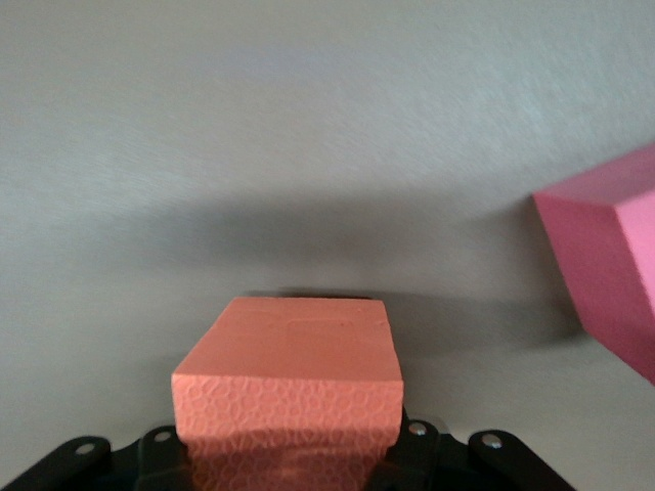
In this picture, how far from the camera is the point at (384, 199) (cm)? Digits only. 15.8
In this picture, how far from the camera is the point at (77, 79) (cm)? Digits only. 17.1
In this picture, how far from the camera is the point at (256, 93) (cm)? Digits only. 15.9
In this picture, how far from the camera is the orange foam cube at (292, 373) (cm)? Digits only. 9.8
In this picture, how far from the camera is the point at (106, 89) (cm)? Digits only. 16.9
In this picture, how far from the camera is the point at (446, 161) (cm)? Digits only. 15.1
